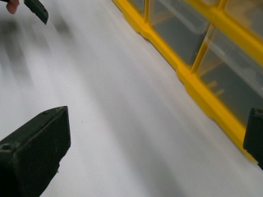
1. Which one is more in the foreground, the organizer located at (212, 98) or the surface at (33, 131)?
Closer: the surface at (33, 131)
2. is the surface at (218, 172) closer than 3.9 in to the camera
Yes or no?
no
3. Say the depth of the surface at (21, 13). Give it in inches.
Roughly 13.7 in from the viewpoint.
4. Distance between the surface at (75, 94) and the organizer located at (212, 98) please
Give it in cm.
About 18.6 cm apart.
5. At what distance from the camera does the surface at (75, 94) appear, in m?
The surface at (75, 94) sits about 0.258 m away.
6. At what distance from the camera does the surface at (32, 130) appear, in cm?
6.7 cm or so.
